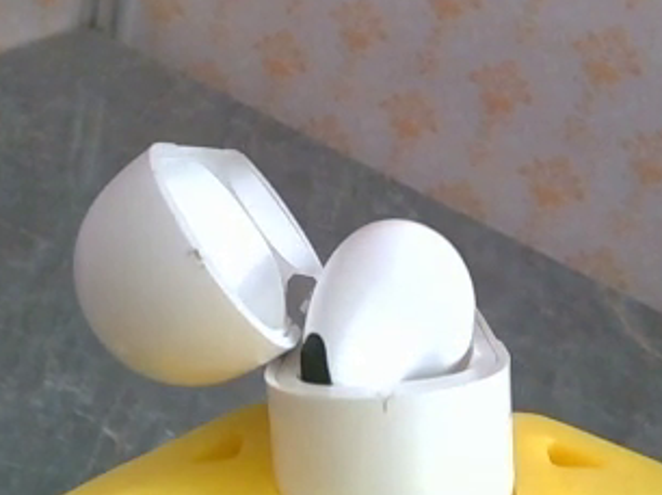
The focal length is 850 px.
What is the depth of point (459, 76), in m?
0.750
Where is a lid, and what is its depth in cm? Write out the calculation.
Location: (191, 247)
Edge pixels: (120, 175), (261, 364)
Apparent size = √((261 - 120)² + (364 - 175)²) = 236 px
Actual size ≈ 1.9 cm
Depth = focal length · actual size / apparent size = 850 · 1.9 / 236 = 6.8 cm
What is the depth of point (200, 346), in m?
0.068
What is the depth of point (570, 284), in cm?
68.3
